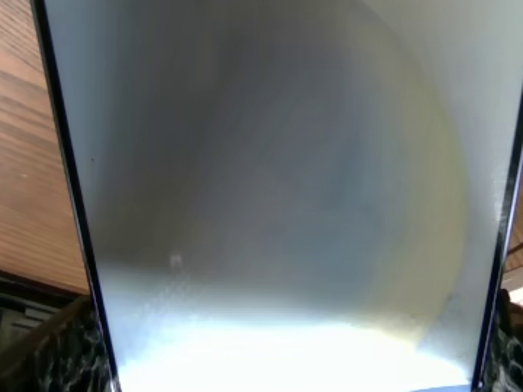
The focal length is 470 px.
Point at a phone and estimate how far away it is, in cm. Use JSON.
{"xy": [294, 38], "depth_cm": 6.8}
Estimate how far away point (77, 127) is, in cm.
7.3
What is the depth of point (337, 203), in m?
0.078
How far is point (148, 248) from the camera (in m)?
0.081
